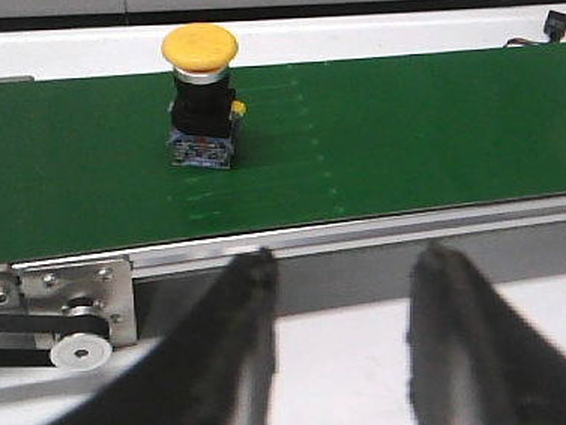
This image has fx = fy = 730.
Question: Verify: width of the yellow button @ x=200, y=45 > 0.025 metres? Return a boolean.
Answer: True

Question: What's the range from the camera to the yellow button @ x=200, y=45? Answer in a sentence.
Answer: The distance between the lens and the yellow button @ x=200, y=45 is 0.38 metres.

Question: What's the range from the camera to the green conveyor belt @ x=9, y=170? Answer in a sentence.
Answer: The green conveyor belt @ x=9, y=170 appears at a camera distance of 0.39 metres.

